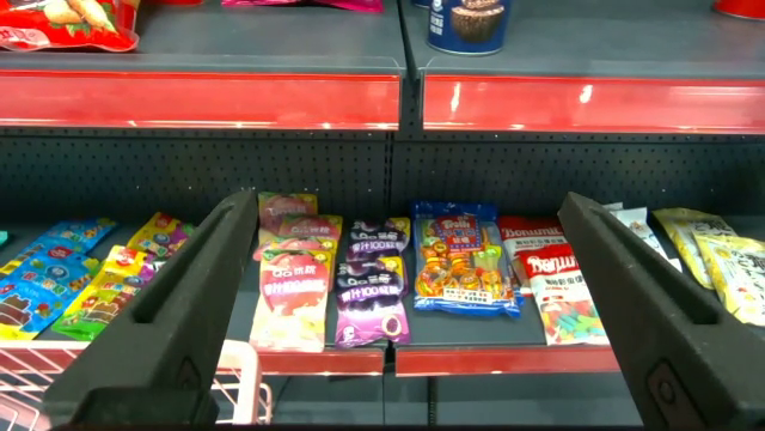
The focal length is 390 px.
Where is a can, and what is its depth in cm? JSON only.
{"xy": [469, 22], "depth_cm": 29.4}
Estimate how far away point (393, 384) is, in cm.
92.9
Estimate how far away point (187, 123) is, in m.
0.287
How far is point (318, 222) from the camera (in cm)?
72.9
